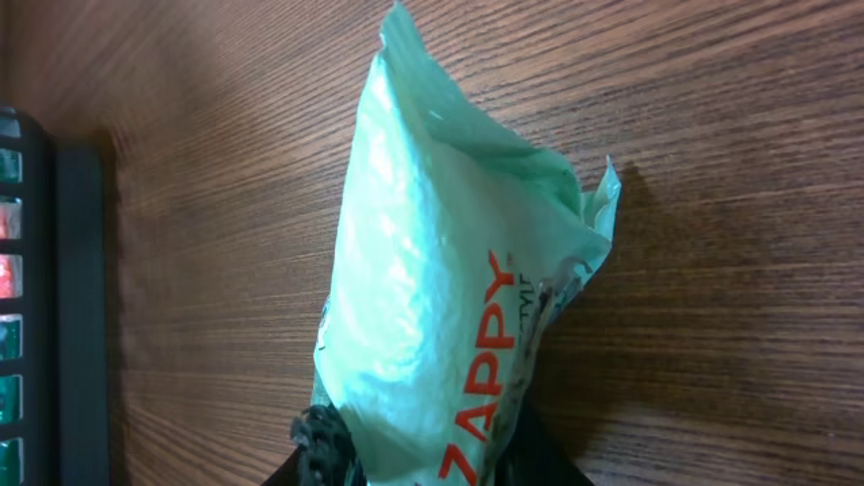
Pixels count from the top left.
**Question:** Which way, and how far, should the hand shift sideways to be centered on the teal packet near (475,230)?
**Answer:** 8 mm to the right

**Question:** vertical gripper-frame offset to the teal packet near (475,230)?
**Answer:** 44 mm up

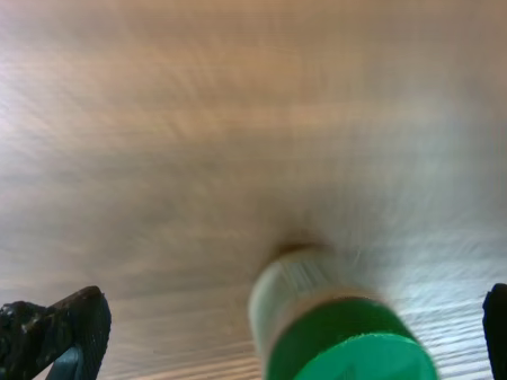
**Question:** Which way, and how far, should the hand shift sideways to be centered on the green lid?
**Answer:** 19 mm to the right

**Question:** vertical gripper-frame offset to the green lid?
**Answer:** 37 mm down

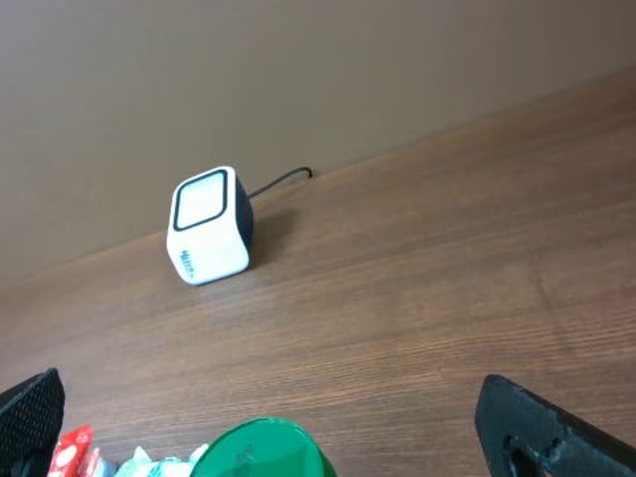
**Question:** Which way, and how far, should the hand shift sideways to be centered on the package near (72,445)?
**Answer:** 142 mm to the left

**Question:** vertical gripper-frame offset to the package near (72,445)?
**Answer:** 190 mm down

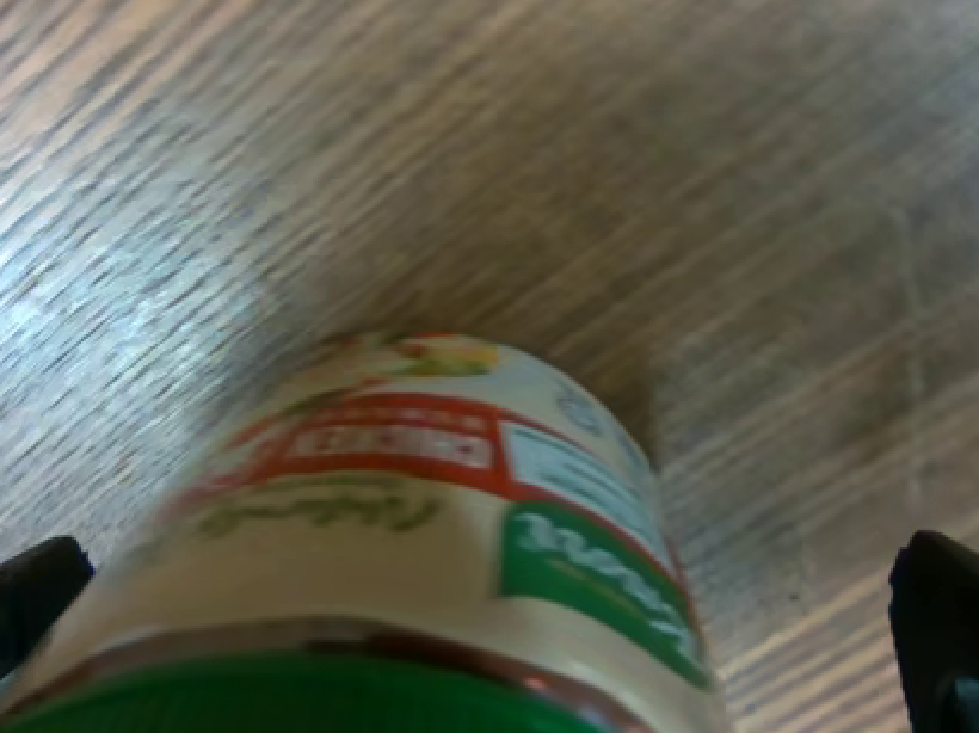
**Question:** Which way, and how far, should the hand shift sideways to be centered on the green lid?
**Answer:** 12 mm to the left

